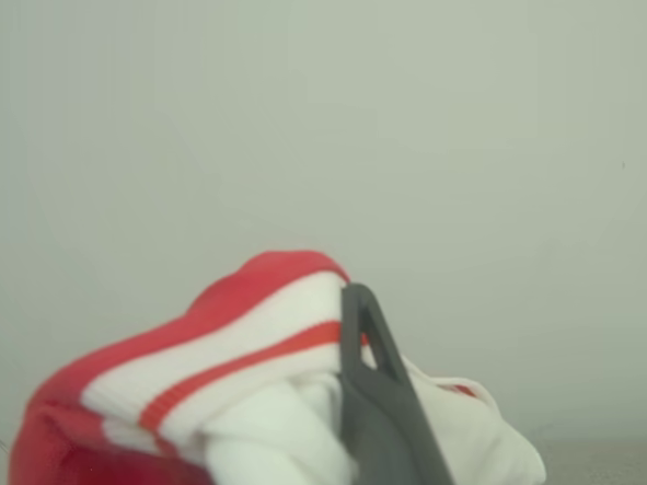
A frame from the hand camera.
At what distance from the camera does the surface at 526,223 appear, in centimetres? 74.1 cm
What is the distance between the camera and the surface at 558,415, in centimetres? 79.8 cm
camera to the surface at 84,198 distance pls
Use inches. 29.3 in
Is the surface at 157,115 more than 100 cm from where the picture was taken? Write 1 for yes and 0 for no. 0
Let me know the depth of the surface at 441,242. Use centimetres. 74.8 cm
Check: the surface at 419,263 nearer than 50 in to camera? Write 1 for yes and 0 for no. 1
